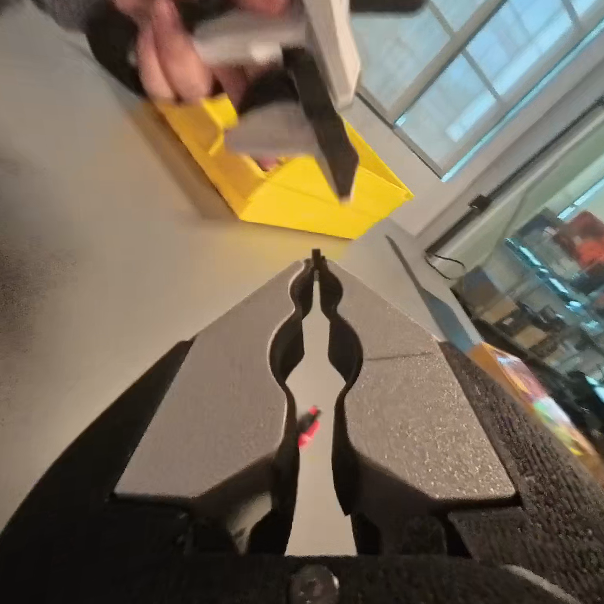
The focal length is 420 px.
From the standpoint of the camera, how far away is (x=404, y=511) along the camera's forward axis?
0.217 ft

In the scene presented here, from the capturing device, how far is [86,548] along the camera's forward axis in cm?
6.0

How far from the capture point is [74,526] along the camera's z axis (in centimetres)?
6.2

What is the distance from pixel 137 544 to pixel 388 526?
40mm

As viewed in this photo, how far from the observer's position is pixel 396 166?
3.33m

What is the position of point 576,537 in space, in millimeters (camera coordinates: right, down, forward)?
(39, 33, 58)

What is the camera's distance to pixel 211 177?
1.327 feet

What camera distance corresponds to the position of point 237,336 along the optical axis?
3.89 inches

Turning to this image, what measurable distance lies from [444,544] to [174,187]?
0.35m

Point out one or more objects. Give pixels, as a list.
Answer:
- colourful box (538,401)

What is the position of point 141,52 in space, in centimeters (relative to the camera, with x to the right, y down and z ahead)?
(-7.9, -12.5, 21.2)

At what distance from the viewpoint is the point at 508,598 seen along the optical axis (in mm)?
49

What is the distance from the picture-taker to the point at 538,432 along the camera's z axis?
0.07 meters
